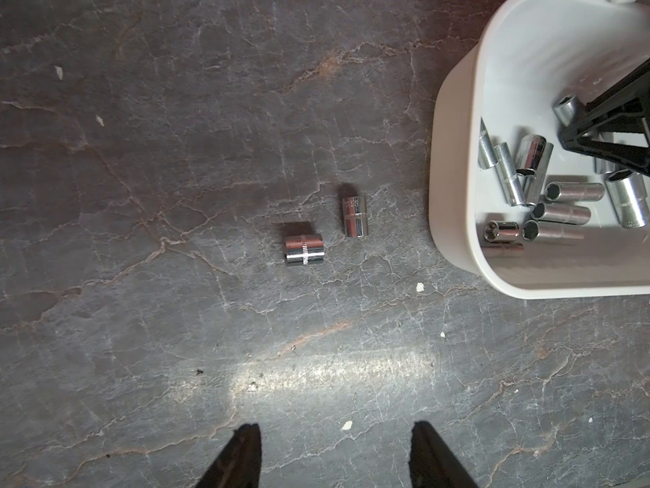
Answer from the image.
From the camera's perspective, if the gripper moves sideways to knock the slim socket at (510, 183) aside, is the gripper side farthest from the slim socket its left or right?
left
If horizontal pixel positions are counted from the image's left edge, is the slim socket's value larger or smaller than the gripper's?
larger
